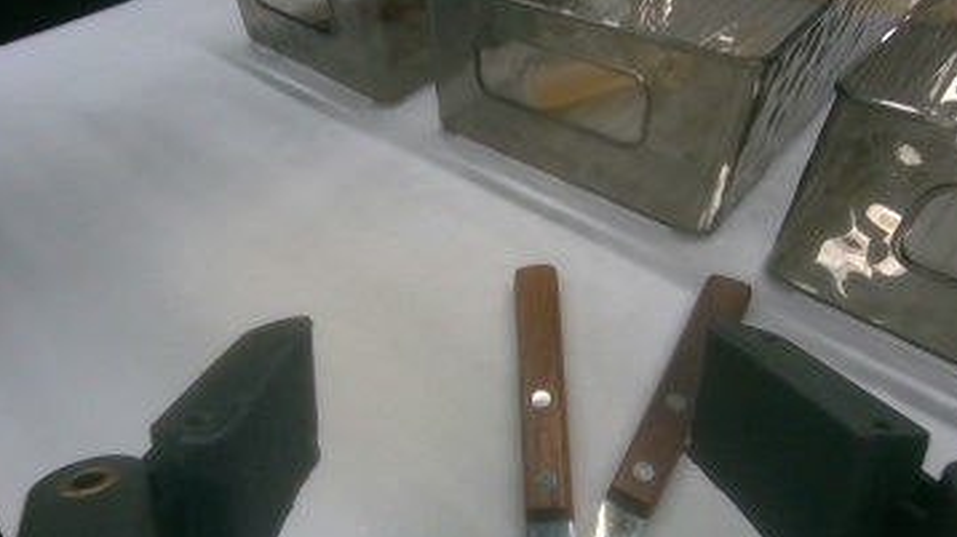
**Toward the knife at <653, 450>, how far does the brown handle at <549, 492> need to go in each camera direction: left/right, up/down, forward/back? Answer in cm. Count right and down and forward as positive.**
[3.2, -1.0, 0.7]

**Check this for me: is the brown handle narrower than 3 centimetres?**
yes

